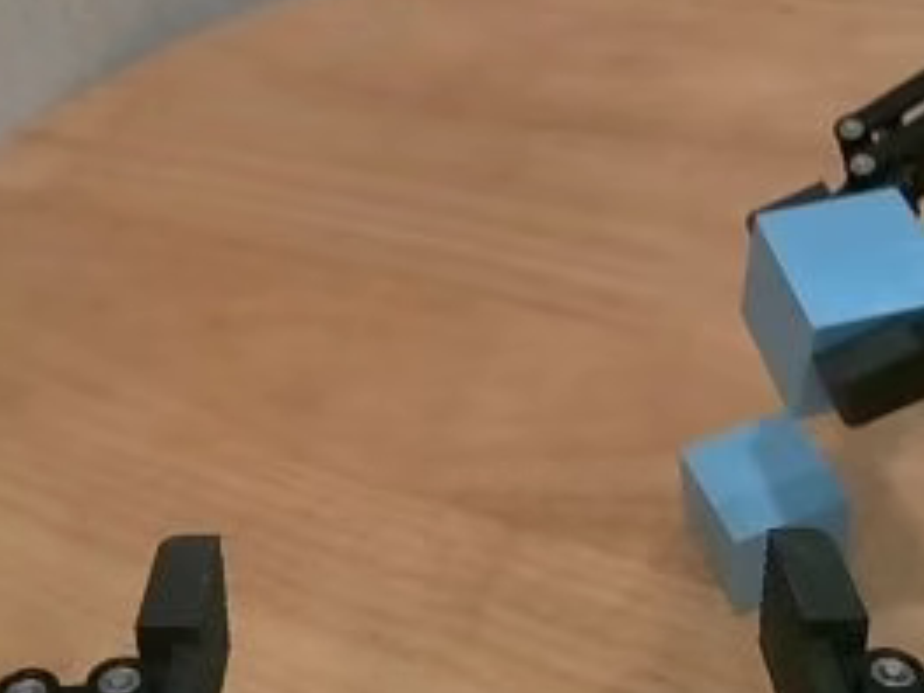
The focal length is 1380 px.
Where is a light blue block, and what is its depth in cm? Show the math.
Pixel: (754, 477)
Opposite edges: (699, 538), (829, 469)
Apparent size = sqrt((829 - 699)**2 + (538 - 469)**2) = 147 px
Actual size ~ 3.5 cm
Depth = focal length * actual size / apparent size = 1380 * 3.5 / 147 = 32.9 cm
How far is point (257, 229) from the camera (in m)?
0.47
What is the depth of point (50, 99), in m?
0.56
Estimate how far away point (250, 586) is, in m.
0.37
